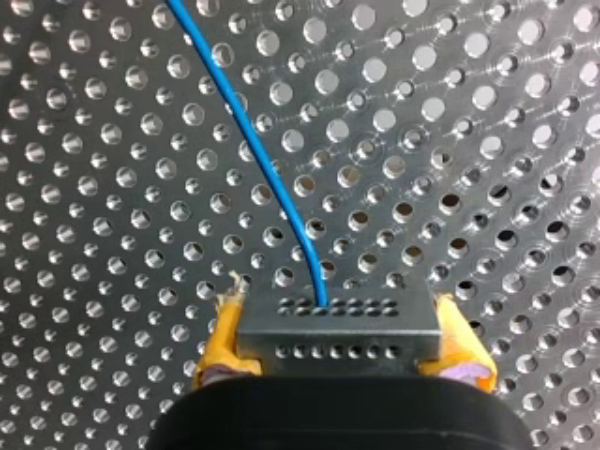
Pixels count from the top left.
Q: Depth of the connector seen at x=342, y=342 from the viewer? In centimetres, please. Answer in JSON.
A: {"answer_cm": 10.9}
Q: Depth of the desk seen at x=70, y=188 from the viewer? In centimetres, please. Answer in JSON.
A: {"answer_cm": 27.1}
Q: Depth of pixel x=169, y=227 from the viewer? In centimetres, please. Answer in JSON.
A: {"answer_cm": 26.7}
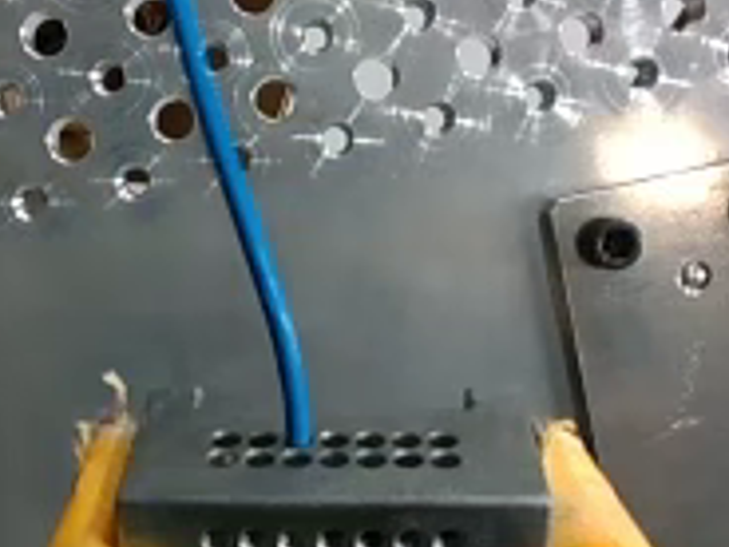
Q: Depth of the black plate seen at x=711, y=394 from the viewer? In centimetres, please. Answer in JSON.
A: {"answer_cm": 23.6}
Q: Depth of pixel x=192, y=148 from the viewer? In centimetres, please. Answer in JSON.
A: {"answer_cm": 22.8}
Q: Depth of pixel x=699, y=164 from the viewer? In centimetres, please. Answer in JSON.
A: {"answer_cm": 23.6}
